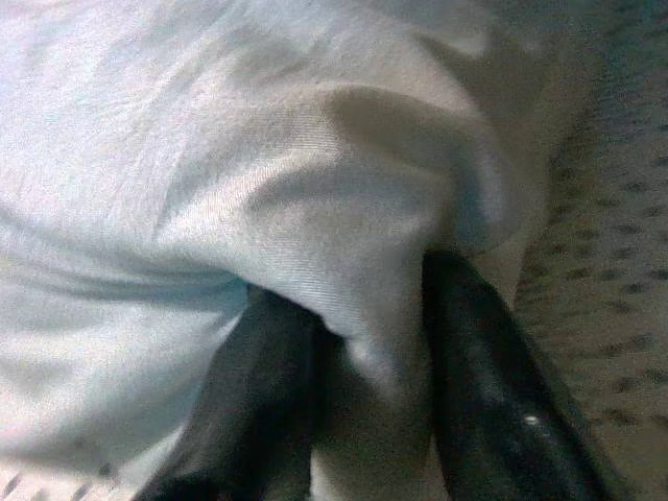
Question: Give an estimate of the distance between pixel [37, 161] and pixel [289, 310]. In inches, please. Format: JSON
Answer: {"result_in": 2.6}

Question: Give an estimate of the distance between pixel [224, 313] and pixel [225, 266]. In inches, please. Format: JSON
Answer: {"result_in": 0.9}

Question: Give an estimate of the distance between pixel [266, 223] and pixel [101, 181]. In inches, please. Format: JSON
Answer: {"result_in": 1.5}

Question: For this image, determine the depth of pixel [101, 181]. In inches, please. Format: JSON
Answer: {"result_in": 3.1}

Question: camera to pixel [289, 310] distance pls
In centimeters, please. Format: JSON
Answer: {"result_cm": 6.6}

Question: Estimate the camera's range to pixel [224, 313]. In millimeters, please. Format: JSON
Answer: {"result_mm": 88}

